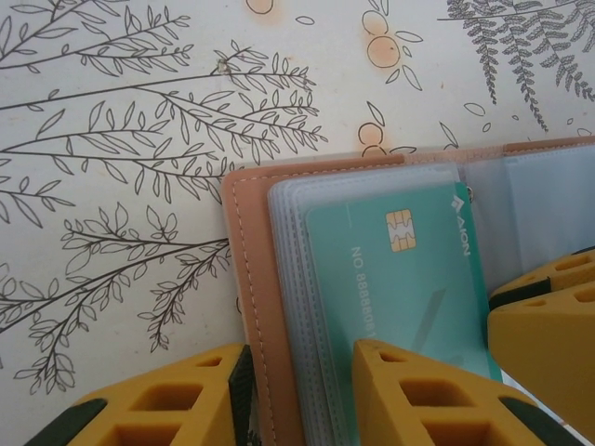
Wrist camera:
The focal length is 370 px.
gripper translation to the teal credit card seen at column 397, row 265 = Right: 2.7 centimetres, up: 1.7 centimetres and forward: 1.8 centimetres.
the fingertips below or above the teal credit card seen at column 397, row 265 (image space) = Below.
